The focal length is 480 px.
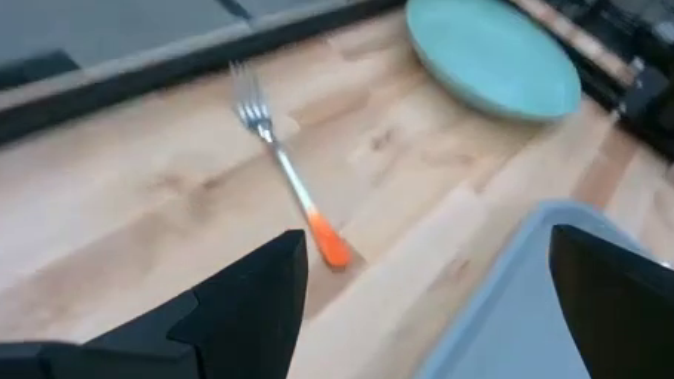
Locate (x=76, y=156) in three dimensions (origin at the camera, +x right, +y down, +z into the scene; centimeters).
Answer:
(-18.6, -2.4, 36.0)

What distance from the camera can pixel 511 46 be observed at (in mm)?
660

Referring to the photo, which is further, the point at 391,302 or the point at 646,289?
the point at 391,302

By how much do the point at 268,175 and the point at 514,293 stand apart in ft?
0.755

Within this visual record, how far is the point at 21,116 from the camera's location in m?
0.354

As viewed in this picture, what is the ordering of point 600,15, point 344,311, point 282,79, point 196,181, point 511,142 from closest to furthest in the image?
point 344,311, point 196,181, point 282,79, point 511,142, point 600,15

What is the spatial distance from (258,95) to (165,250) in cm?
17.7

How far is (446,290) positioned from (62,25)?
1.763 meters

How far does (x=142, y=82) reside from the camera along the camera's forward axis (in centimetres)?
40.3

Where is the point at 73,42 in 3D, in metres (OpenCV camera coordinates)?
(-0.869, -0.490, 1.647)

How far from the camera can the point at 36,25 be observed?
1643mm

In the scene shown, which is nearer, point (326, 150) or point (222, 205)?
point (222, 205)

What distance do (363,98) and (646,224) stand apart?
14.01 inches

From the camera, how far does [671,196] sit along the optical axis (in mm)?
573

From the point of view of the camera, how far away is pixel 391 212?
16.41 inches

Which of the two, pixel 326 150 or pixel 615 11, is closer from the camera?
pixel 326 150

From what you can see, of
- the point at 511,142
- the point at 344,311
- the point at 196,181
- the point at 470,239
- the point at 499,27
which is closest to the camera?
the point at 344,311

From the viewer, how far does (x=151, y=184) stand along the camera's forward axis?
36.5 centimetres

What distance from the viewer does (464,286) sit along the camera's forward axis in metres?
0.392

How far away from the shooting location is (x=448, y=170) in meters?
0.471

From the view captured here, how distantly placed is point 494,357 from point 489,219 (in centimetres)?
13.5

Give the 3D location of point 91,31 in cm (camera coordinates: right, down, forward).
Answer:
(-84.4, -54.6, 170.7)

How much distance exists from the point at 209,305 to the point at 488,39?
2.212ft
